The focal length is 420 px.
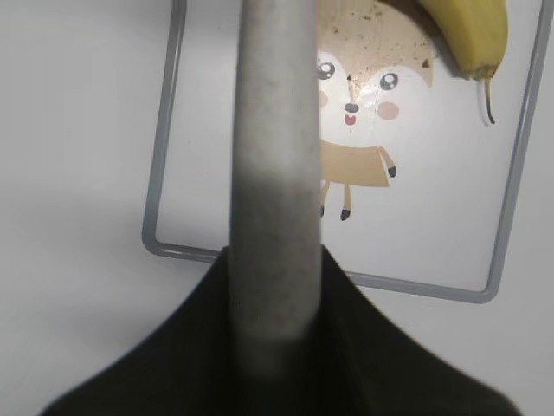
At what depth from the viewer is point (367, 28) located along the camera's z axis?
9.89 inches

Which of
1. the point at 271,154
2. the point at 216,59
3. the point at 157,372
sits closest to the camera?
the point at 157,372

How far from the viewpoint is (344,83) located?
254mm

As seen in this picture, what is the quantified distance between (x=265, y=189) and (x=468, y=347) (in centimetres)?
24.7

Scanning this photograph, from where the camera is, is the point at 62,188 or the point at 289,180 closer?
the point at 289,180

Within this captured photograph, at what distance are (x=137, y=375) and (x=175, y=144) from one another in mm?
206

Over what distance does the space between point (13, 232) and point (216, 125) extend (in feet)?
0.468

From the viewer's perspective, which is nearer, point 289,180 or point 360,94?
point 289,180

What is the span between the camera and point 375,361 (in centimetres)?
6.6

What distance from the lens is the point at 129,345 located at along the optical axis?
0.272 meters

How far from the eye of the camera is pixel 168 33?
25.4 centimetres

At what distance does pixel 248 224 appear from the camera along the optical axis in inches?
3.43

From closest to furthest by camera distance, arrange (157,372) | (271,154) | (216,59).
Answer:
(157,372) → (271,154) → (216,59)

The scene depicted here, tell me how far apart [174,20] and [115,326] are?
191mm

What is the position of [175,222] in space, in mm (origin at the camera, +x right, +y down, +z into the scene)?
(-64, 19, 262)

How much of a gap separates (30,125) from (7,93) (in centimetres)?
2.3

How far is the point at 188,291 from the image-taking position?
26.9cm

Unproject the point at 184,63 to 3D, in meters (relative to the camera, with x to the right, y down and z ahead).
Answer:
(-0.056, -0.076, 0.253)

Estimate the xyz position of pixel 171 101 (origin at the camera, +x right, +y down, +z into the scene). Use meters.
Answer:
(-0.064, -0.054, 0.255)

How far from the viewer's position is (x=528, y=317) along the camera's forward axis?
0.889ft

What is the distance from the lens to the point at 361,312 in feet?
0.272

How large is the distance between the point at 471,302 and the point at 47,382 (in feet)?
0.899
